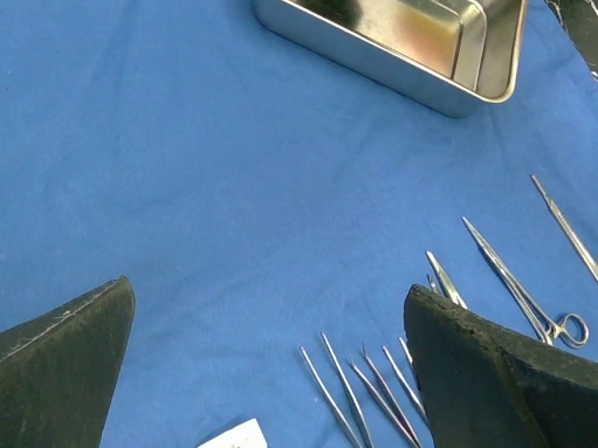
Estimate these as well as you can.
i need the depth for the point at (492, 264)
40.6 centimeters

Which one is deeper in the image, the point at (2, 126) or the point at (54, 331)?
The point at (2, 126)

What's the depth to the point at (28, 40)?
31.4 centimeters

Tell me the distance between the camera and the point at (387, 278).
36.6 centimeters

How far from the camera would you say the point at (184, 415) is?
28.8 centimeters

How far off is the point at (324, 359) from whoever took this picture?
33.1 centimeters

